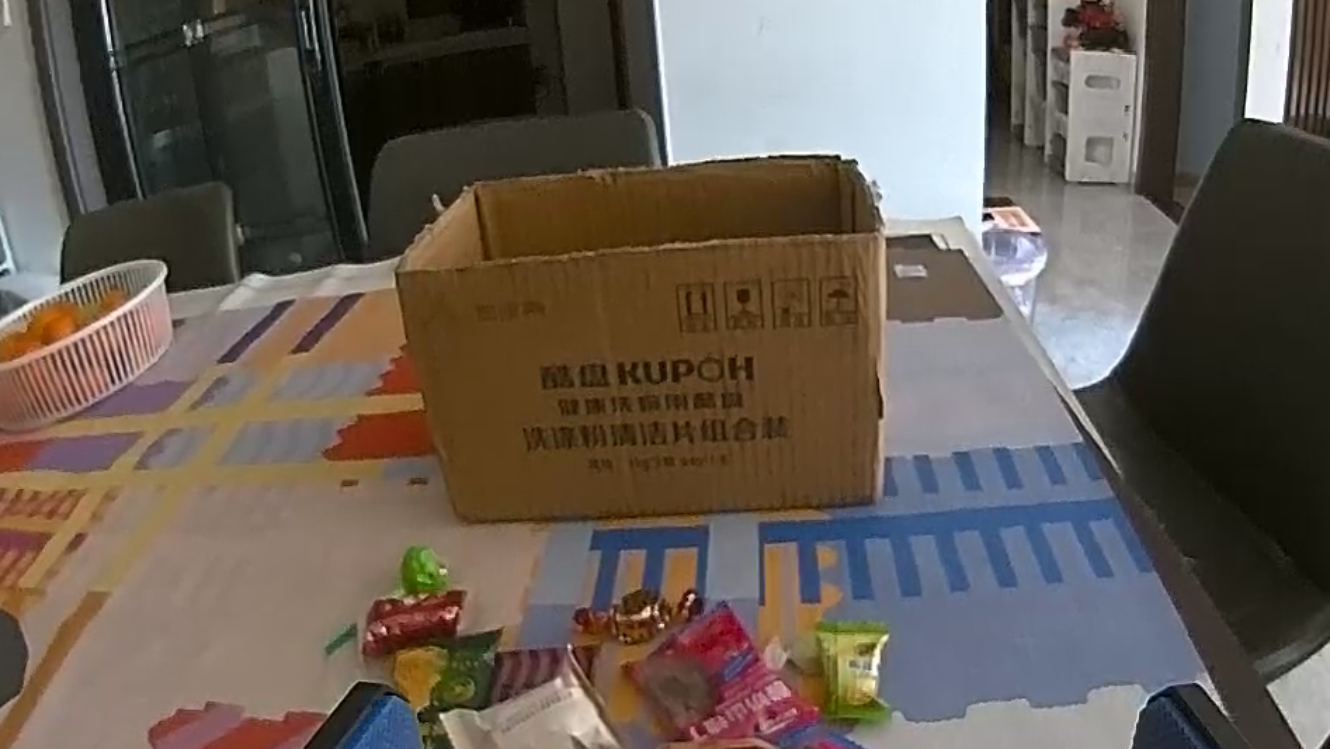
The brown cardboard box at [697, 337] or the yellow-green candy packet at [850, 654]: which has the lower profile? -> It's the yellow-green candy packet.
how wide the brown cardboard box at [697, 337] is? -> 8.9 in wide.
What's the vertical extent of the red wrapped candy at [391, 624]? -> I'd say 0.7 in.
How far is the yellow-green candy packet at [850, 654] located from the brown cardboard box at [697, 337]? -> About 6.2 in.
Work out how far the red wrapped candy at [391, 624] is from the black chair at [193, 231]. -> They're about 33.6 in apart.
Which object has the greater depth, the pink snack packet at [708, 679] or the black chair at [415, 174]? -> The farther one is the black chair.
